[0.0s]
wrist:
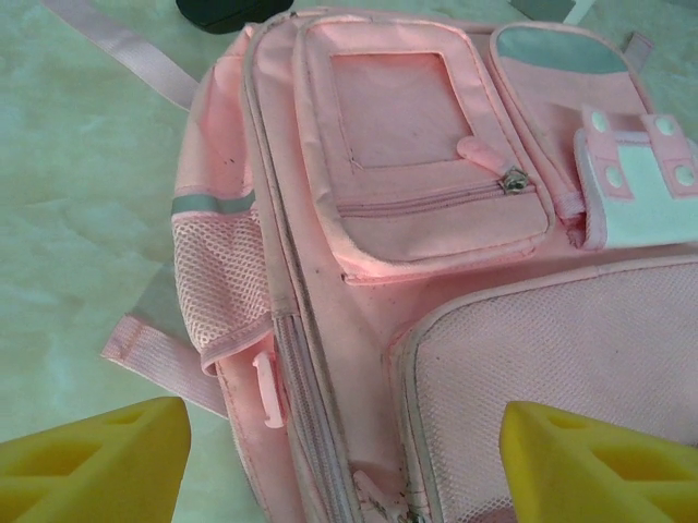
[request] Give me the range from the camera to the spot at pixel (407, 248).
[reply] Roughly 190 mm.
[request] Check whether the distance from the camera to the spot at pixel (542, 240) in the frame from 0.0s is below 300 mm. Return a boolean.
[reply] true
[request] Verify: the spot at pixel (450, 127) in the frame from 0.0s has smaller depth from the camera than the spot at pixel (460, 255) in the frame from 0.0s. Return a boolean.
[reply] false
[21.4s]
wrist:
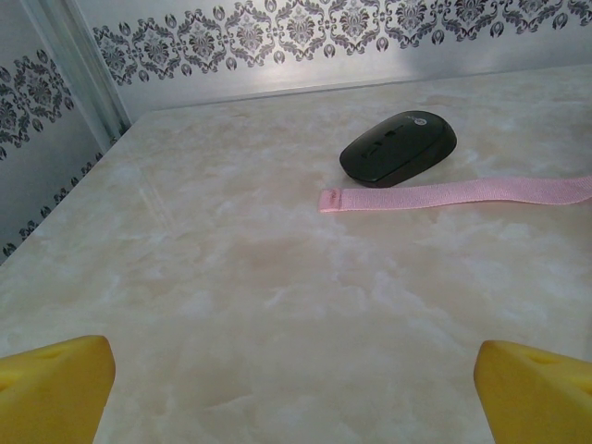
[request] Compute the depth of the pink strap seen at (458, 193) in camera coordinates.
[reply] The depth is 257 mm.
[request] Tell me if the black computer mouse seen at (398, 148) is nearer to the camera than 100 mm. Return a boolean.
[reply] false
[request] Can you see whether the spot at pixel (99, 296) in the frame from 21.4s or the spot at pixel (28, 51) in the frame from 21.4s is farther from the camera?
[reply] The spot at pixel (28, 51) in the frame from 21.4s is further away.
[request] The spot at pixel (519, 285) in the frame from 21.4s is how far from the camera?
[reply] Estimated at 195 mm.
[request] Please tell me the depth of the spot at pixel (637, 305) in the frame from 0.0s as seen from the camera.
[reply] Roughly 205 mm.
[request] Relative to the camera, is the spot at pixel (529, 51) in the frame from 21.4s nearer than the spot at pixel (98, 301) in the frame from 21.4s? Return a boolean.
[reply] false
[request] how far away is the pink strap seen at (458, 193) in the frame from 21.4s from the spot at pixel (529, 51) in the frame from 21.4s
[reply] About 259 mm.
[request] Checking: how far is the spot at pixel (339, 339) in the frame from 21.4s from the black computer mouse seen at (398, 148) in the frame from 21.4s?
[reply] 156 mm
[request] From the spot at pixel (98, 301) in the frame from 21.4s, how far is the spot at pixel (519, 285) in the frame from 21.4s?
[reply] Approximately 254 mm.
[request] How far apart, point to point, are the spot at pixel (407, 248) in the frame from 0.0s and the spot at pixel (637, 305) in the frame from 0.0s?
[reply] Best guess: 118 mm.
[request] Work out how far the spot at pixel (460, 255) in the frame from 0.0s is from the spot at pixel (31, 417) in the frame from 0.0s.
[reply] Roughly 228 mm.
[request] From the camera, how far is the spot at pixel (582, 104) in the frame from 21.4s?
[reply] Depth: 323 mm.
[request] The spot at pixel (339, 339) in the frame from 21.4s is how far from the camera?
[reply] Roughly 189 mm.
